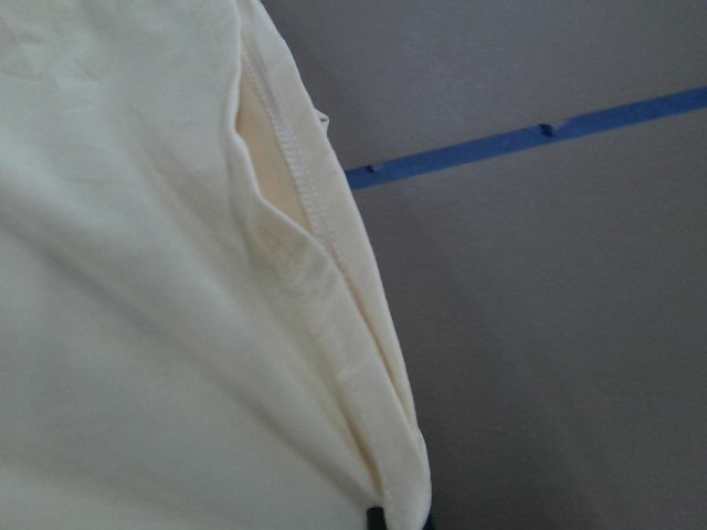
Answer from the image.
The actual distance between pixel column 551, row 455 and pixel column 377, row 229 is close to 109 mm.
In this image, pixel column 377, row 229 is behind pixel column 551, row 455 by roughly 30 mm.
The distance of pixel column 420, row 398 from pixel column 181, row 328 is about 91 mm.
